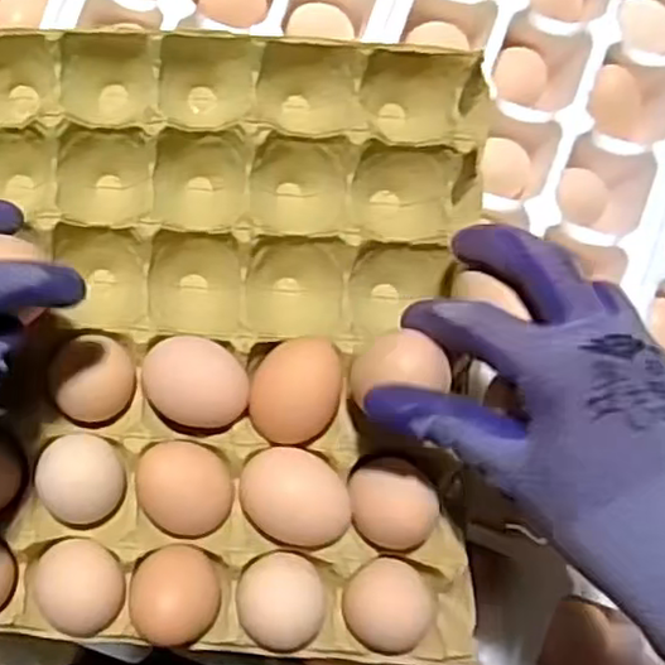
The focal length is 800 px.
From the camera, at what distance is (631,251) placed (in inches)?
19.70

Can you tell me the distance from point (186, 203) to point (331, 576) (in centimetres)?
20.0

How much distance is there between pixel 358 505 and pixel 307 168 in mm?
171

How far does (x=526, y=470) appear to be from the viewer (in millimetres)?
309

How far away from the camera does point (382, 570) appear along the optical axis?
0.385 m

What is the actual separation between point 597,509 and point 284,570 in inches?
5.74

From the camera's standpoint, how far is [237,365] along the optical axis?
0.372 metres

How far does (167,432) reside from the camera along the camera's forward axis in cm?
37.7

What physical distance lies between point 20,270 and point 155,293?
0.383 feet

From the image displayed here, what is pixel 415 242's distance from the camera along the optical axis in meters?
0.403

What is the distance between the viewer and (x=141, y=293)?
0.380 m

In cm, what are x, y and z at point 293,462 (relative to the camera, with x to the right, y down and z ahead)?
(-2.1, 6.1, 37.8)

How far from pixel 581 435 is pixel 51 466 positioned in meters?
0.220

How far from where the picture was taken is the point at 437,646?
0.391 m

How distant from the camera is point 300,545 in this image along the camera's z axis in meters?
0.375

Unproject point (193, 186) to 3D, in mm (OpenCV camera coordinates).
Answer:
(-76, -78, 416)

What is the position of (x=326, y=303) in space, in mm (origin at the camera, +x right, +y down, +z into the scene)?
(-7, -15, 428)
